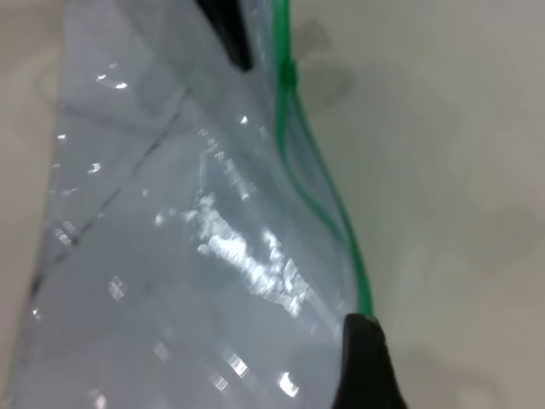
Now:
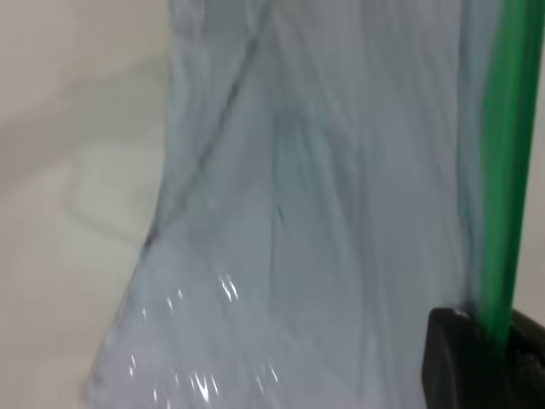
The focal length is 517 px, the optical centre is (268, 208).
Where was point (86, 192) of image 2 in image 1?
[55, 87]
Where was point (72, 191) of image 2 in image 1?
[42, 87]
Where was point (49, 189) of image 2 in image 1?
[19, 85]
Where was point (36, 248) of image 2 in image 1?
[14, 136]
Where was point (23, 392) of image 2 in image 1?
[20, 250]
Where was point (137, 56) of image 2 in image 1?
out of view
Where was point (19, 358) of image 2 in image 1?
[12, 225]
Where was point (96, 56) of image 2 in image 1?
out of view
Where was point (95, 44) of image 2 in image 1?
out of view
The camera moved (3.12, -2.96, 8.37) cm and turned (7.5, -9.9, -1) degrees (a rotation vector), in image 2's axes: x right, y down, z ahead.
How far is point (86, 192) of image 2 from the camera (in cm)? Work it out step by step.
Match in image 1: (55, 87)
Lens distortion: small
Corrected for the turn = (55, 87) rotated by (-7.5, 9.9, 1) degrees = (158, 159)
Shift in x = 158 − 86 = 72 px
Pixels from centre = 158 − 268 = -110 px
Depth = (focal length × move right − pixels from centre × move ahead) / shift = (517 × 3.12 − (-110) × 8.37) / 72 = (1613.04 − (-920.7)) / 72 = 2533.74 / 72 = 35.2 cm
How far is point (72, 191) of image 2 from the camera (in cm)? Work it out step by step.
Match in image 1: (42, 87)
Lens distortion: small
Corrected for the turn = (42, 87) rotated by (-7.5, 9.9, 1) degrees = (147, 159)
Shift in x = 147 − 72 = 75 px
Pixels from centre = 147 − 268 = -121 px
Depth = (focal length × move right − pixels from centre × move ahead) / shift = (517 × 3.12 − (-121) × 8.37) / 75 = (1613.04 − (-1012.77)) / 75 = 2625.81 / 75 = 35.0 cm
